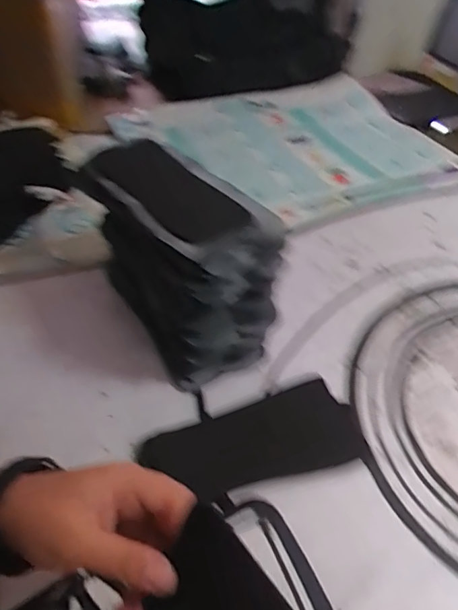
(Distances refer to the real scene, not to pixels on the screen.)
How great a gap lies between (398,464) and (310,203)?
0.423 metres

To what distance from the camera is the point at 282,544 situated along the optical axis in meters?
0.391

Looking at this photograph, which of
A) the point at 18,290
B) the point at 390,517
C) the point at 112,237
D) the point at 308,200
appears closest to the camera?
the point at 390,517

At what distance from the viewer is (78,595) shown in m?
0.360

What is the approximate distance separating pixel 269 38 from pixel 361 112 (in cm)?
23.0

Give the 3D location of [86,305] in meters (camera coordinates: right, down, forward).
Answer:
(-0.177, 0.000, 0.610)

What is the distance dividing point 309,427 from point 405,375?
0.129 meters

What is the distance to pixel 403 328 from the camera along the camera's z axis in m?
0.561

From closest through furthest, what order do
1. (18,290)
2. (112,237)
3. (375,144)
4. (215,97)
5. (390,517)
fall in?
(390,517) < (112,237) < (18,290) < (375,144) < (215,97)

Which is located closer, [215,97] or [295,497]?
[295,497]

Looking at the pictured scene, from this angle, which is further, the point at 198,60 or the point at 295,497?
the point at 198,60

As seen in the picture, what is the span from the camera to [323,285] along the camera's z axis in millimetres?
601

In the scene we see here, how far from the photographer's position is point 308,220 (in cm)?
72.5

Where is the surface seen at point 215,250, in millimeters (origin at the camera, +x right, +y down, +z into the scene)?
(-11, -44, 401)

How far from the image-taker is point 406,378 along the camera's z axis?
19.98 inches

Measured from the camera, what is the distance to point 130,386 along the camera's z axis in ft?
1.649

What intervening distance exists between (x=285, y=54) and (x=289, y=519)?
93.1cm

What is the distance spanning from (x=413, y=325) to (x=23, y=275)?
485 mm

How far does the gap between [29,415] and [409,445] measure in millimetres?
371

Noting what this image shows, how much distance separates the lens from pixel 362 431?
1.499 ft

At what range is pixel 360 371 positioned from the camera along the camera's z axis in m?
0.514

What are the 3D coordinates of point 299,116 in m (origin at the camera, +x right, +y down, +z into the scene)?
(0.133, -0.358, 0.928)

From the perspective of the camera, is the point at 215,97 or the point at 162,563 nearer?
the point at 162,563
